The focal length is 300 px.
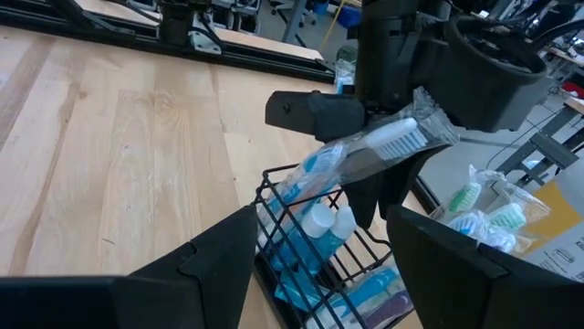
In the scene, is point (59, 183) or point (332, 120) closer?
point (332, 120)

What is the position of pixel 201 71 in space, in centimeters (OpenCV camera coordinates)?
(-16.9, -17.2, 53.8)

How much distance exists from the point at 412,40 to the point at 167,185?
0.286 metres

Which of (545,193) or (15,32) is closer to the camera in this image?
(545,193)

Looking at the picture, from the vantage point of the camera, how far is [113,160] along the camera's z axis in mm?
335

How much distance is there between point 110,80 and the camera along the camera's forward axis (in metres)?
0.432

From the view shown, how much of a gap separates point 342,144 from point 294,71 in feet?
1.694

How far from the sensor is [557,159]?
210.3 cm

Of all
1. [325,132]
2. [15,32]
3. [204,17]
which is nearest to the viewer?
[325,132]

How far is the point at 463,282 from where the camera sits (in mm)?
65

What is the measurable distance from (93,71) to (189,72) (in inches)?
5.70

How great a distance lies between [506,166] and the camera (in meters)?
2.421

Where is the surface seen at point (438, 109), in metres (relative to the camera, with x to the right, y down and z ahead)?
(0.083, -0.032, 0.168)

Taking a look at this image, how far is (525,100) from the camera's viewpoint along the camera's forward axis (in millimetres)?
153

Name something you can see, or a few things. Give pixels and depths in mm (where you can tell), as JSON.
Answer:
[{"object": "small black wire-mesh basket", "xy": [277, 215]}, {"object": "wrapped toothbrush", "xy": [366, 150], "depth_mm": 168}, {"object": "clear-wrapped toothbrush", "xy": [401, 137]}]

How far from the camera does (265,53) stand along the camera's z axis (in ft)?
2.104

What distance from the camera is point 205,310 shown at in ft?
0.200

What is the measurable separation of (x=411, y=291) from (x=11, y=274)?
29.2 centimetres
